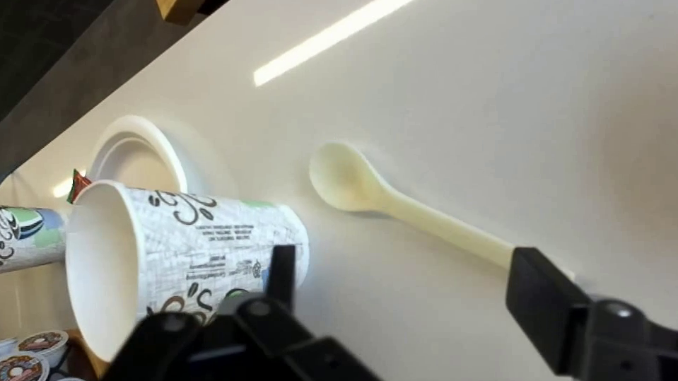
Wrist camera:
the spot at column 99, row 26 vs the spot at column 613, row 367 nearer camera	spot at column 613, row 367
deeper of the spot at column 499, row 192 and the spot at column 71, row 122	spot at column 71, row 122
the spot at column 99, row 26 distance from the spot at column 488, row 191 (cm)	276.8
the spot at column 379, row 167 depth estimate (cm)	27.6
the spot at column 162, row 259 distance from viewpoint (cm)	22.7
measured depth of the spot at column 488, row 191 (cm)	23.5
